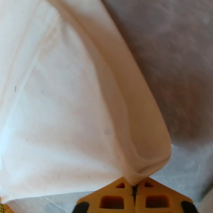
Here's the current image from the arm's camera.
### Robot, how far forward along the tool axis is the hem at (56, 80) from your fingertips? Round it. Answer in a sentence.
In the gripper's forward direction, the gap from the tips to the hem at (56, 80) measures 5 centimeters.

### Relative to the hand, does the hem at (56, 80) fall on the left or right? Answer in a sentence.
Compared with the jaws, the hem at (56, 80) is off to the left.

